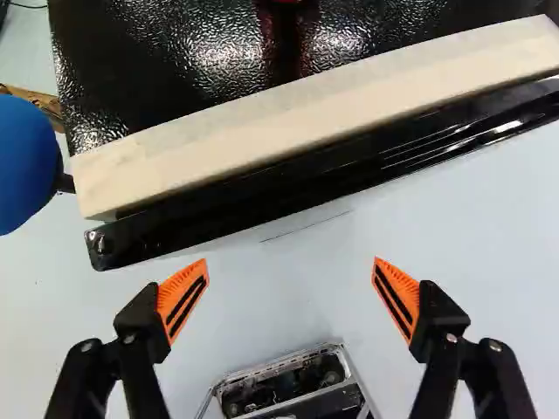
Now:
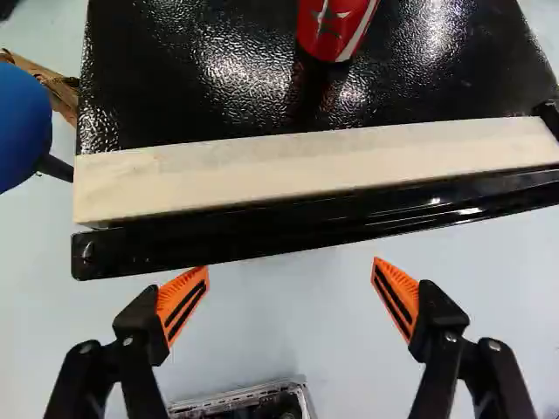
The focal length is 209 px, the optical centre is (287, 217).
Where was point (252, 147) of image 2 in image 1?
[229, 112]
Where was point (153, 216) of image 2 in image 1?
[150, 200]
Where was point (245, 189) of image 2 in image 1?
[229, 157]
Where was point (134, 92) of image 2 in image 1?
[107, 85]
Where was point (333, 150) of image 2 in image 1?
[312, 98]
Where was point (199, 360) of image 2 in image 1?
[241, 336]
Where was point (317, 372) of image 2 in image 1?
[352, 332]
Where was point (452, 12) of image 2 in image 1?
out of view
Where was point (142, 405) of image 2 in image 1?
on the gripper
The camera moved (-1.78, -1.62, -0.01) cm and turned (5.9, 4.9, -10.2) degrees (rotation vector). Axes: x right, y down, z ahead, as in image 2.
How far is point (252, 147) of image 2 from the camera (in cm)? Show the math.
Match in image 1: (229, 112)
Lens distortion: small
With the camera's turn undone = (229, 112) rotated by (-5.9, -4.9, 10.2) degrees = (230, 126)
Parallax in x = 230 − 252 = -22 px
Pixels from centre = 230 − 287 = -57 px
Depth = (focal length × move right − pixels from centre × move ahead) / parallax = (209 × (-1.78) − (-57) × (-0.01)) / (-22) = (-372.02 − 0.57) / (-22) = -372.59 / (-22) = 16.9 cm
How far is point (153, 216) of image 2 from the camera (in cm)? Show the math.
Match in image 1: (150, 200)
Lens distortion: small
With the camera's turn undone = (150, 200) rotated by (-5.9, -4.9, 10.2) degrees = (128, 194)
Parallax in x = 128 − 153 = -25 px
Pixels from centre = 128 − 287 = -159 px
Depth = (focal length × move right − pixels from centre × move ahead) / parallax = (209 × (-1.78) − (-159) × (-0.01)) / (-25) = (-372.02 − 1.59) / (-25) = -373.61 / (-25) = 14.9 cm
